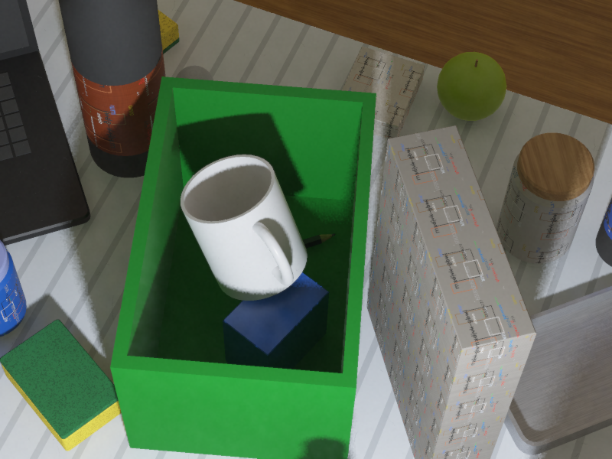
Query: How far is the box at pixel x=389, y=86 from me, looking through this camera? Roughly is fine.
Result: about 55 inches
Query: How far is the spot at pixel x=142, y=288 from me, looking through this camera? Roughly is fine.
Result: about 44 inches
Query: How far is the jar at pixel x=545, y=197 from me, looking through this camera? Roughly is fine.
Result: about 48 inches
